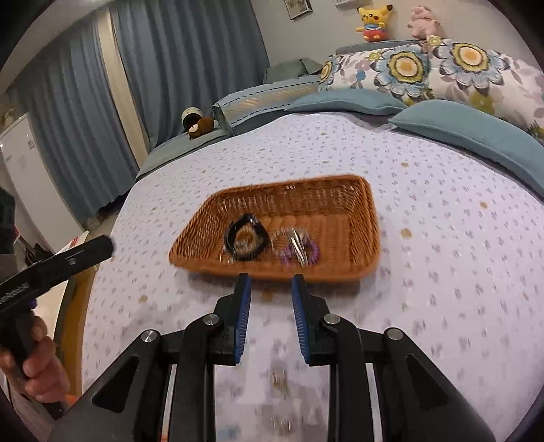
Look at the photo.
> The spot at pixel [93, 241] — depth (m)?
about 0.115 m
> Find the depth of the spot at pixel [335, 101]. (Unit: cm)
about 72.5 cm
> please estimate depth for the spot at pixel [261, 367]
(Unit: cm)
about 18.6 cm
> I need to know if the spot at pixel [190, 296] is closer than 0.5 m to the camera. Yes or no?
yes
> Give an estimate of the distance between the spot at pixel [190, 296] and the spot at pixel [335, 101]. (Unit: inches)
about 33.7 in
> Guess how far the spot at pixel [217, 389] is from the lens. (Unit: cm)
about 16.9 cm
